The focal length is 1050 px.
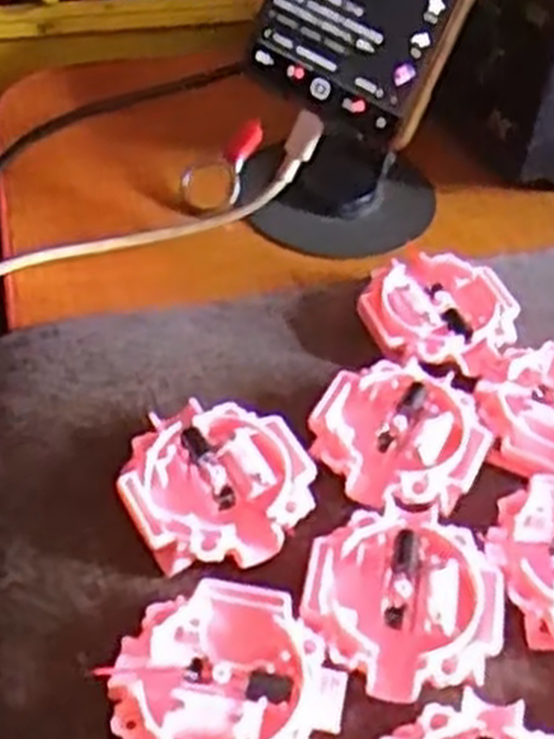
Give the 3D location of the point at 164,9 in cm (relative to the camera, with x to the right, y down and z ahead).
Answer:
(-5.7, -18.1, 51.7)

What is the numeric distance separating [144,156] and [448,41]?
0.14 metres

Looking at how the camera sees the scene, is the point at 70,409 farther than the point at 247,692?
Yes

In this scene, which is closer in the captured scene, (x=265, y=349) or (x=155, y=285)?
(x=265, y=349)

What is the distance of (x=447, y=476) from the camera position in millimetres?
315

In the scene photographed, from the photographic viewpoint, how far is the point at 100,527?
1.021 feet

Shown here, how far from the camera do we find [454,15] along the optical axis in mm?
345

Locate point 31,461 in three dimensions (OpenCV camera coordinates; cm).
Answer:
(-7.5, 2.7, 33.4)

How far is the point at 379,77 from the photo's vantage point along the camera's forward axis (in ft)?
1.18

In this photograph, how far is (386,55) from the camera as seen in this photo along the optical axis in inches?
14.10

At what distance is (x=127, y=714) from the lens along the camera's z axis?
263 millimetres

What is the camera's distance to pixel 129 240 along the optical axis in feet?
1.30

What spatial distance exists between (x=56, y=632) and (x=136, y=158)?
0.687ft

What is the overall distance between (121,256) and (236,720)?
0.19m

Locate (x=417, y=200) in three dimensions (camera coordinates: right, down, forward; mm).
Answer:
(59, -72, 439)

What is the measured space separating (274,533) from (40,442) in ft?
0.28

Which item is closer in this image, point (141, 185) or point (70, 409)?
point (70, 409)

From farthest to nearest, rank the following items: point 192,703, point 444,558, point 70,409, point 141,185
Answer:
point 141,185 → point 70,409 → point 444,558 → point 192,703

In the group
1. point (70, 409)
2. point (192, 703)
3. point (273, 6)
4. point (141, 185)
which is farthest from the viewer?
point (141, 185)

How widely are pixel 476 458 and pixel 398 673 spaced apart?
73 mm

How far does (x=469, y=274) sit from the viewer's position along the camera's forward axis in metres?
0.38

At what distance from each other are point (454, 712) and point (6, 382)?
0.17m

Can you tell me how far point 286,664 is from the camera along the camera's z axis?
0.892 ft
